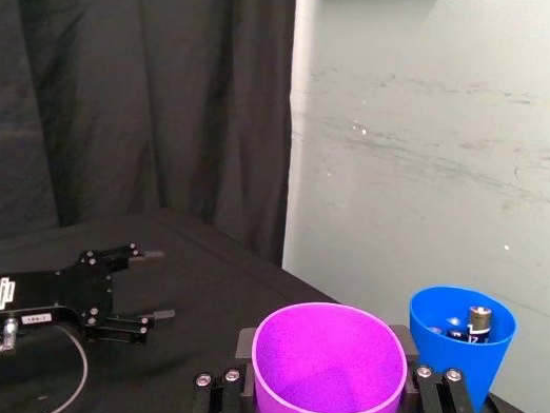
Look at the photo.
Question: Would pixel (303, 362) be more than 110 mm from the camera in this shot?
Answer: yes

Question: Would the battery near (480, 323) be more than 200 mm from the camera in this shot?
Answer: yes

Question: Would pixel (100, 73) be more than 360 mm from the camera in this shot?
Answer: yes

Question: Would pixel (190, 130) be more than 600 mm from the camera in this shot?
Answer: yes

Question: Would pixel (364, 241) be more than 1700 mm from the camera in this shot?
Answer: no

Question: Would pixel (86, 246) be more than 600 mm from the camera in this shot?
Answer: yes

